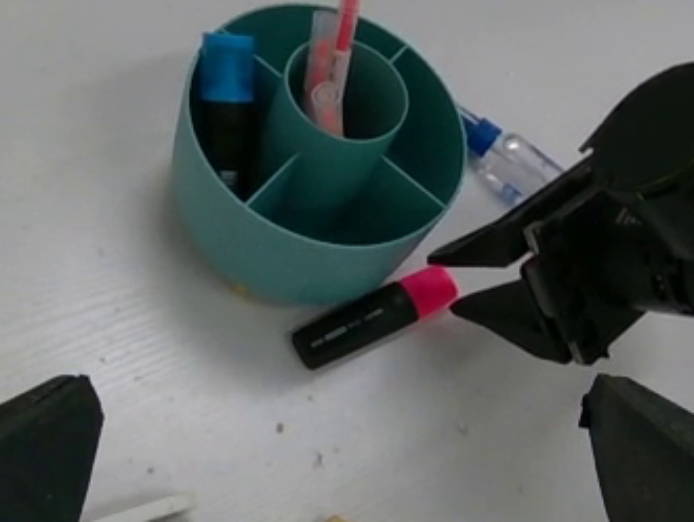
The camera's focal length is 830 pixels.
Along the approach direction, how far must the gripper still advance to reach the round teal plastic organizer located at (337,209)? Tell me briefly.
Estimated 9 inches.
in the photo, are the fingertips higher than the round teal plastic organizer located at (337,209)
No.
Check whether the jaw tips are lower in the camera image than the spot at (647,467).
No.
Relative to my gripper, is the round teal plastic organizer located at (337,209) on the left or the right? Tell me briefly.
Should be left.
